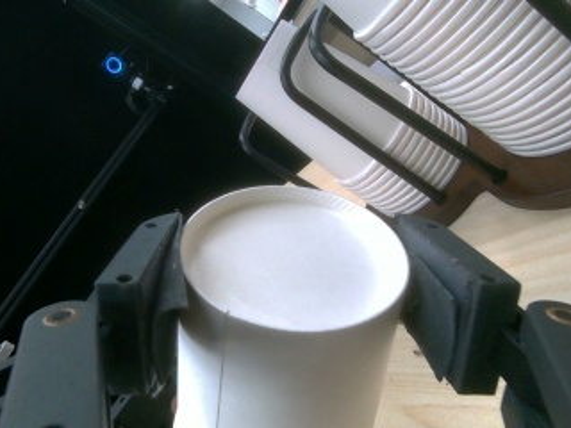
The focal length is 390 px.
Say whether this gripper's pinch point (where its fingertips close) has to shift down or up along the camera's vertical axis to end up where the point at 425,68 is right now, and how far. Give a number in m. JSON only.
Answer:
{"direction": "up", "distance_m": 0.069}

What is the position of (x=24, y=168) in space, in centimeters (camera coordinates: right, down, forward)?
(-59.1, -10.3, 82.1)

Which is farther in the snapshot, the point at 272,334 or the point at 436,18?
the point at 436,18

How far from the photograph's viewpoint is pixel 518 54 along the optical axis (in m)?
0.15

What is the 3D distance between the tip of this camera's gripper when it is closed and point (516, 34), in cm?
11.4

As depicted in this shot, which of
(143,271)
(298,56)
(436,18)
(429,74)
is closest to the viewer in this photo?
(143,271)

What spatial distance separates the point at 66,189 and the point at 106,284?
93.4 centimetres

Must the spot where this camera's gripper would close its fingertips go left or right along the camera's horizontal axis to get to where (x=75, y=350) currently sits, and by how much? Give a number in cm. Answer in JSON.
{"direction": "left", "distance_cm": 3.0}

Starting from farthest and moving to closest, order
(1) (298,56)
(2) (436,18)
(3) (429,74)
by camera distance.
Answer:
(1) (298,56)
(3) (429,74)
(2) (436,18)

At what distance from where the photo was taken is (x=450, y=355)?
0.08 m

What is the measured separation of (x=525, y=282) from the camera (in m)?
0.17

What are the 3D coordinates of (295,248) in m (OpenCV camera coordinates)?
(0.002, 0.008, 0.091)

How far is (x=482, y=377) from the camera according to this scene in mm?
76

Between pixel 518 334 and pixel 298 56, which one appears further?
pixel 298 56

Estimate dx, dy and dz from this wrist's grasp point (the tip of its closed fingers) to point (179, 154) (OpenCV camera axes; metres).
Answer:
(-0.305, -0.181, 0.980)

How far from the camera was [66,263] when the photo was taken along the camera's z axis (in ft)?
2.70

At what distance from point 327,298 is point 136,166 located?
3.319 ft

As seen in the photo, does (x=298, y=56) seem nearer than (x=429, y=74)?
No

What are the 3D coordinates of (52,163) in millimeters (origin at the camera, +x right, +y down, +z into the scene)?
(-548, -120, 862)

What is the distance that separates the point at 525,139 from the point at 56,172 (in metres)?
0.94

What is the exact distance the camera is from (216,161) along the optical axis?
1.16 meters

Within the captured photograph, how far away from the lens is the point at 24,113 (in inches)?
33.83

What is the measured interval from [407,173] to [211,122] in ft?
3.35

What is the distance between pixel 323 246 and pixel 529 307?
0.04 m

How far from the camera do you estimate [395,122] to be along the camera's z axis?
225 millimetres

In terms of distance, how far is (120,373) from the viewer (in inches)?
2.64
